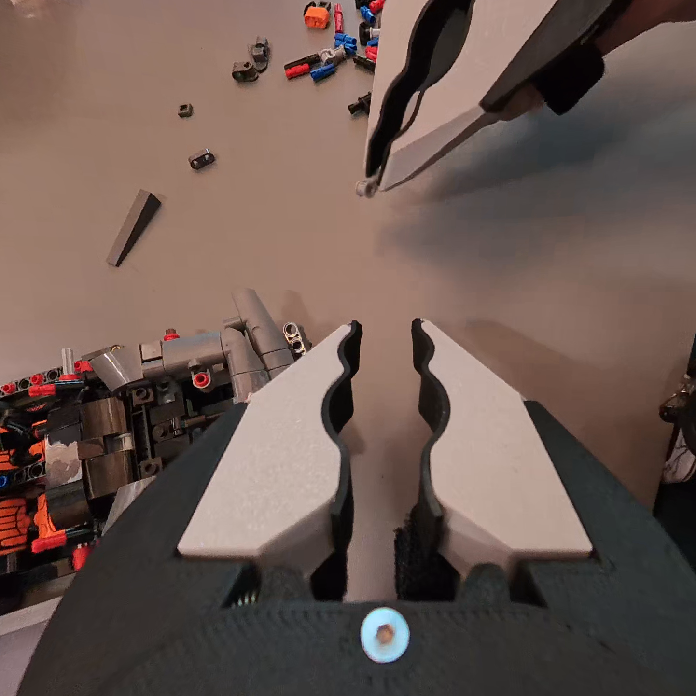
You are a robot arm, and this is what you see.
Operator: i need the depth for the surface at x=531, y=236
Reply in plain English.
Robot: Close to 20.3 cm.
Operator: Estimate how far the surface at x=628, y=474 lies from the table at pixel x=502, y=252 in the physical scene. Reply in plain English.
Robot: My estimate is 12.5 cm.
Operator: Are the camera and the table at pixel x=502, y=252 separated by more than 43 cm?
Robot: No
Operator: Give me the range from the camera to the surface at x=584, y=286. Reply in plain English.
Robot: About 18.9 cm.
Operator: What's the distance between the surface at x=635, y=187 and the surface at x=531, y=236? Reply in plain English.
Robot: Looks like 6.3 cm.
